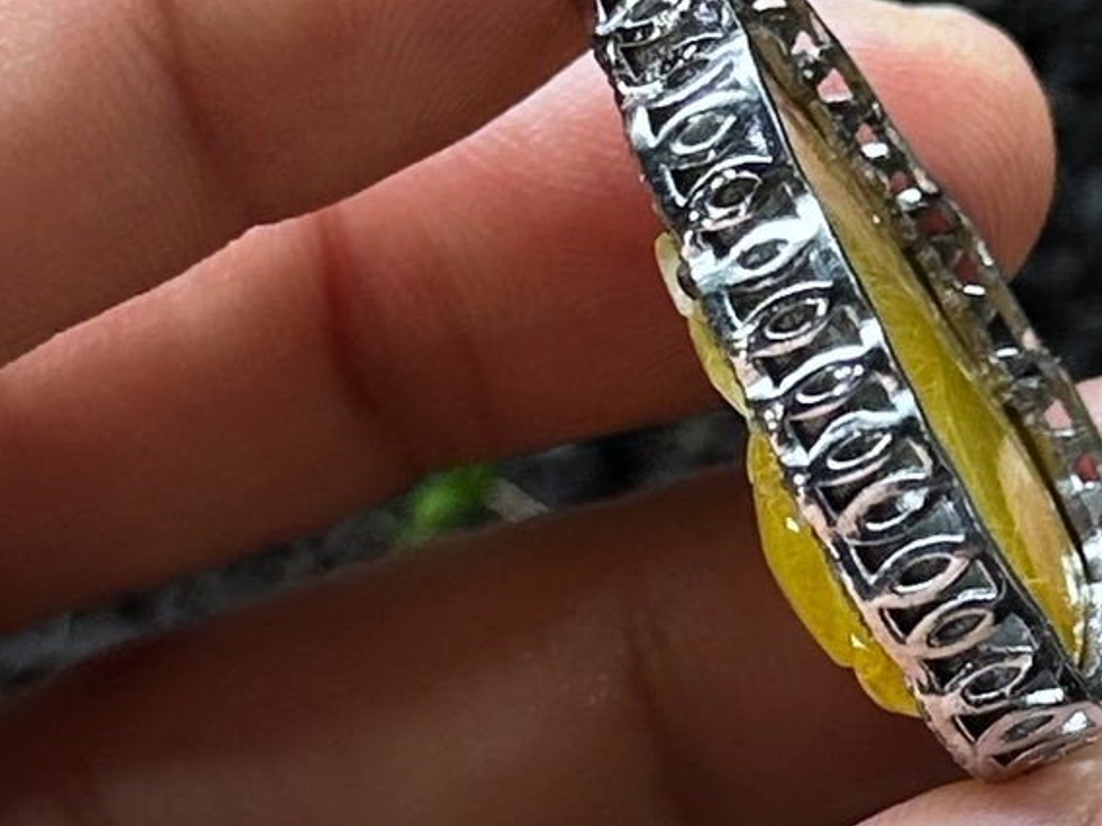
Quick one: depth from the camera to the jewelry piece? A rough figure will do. 0.15 m
